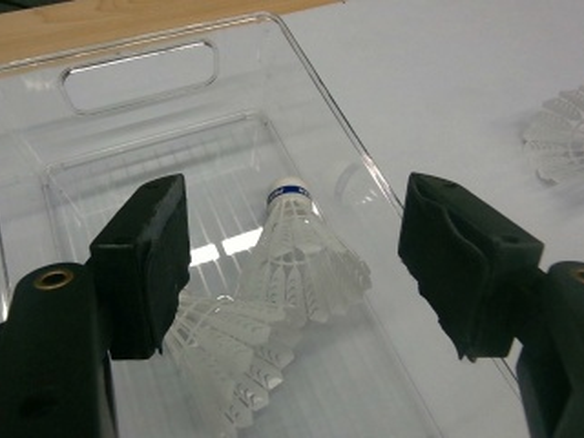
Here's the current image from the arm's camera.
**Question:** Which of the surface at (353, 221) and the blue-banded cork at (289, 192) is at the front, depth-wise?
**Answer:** The blue-banded cork at (289, 192).

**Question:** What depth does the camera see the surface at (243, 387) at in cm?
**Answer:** 19.5 centimetres.

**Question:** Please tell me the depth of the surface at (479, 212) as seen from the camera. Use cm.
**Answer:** 8.8 centimetres.

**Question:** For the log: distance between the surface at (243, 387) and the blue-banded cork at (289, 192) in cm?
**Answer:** 10.4 centimetres.

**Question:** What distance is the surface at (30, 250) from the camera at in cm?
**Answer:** 21.4 centimetres.

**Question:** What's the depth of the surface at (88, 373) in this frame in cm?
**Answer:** 5.3 centimetres.

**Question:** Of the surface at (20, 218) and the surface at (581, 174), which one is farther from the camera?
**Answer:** The surface at (581, 174).

